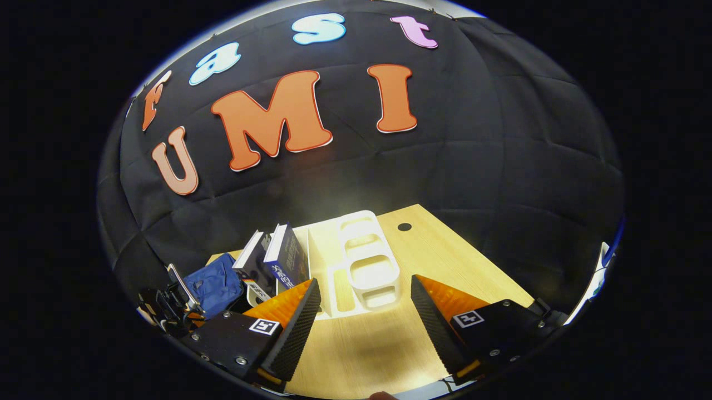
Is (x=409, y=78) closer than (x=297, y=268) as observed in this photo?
No

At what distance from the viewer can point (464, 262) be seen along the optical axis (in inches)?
15.84

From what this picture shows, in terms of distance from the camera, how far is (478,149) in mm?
583

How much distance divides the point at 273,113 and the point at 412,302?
2.234ft

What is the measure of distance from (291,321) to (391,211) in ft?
2.33

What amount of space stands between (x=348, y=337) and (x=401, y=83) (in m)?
0.82

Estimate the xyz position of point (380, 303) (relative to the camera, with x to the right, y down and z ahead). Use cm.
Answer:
(5.3, 25.2, 34.4)

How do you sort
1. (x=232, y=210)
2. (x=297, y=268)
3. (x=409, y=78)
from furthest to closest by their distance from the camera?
(x=232, y=210) > (x=409, y=78) > (x=297, y=268)

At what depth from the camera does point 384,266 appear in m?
0.34

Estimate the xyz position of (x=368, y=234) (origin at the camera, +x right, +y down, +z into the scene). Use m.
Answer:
(0.026, 0.076, 0.400)

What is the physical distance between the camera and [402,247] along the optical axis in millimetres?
535

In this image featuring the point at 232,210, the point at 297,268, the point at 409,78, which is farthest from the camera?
the point at 232,210

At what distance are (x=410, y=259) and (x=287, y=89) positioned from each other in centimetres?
67.2

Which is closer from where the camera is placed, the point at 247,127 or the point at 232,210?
the point at 247,127

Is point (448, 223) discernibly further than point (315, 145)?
Yes

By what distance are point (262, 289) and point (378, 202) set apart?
22.17 inches

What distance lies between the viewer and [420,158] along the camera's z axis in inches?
25.52

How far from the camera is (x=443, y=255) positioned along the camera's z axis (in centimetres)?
45.4

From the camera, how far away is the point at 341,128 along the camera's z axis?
51.2 cm

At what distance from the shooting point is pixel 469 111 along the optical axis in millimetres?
515

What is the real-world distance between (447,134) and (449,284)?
617 millimetres

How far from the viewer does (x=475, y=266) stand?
372 mm

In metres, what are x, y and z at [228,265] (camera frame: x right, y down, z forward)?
(-0.440, 0.236, 0.463)
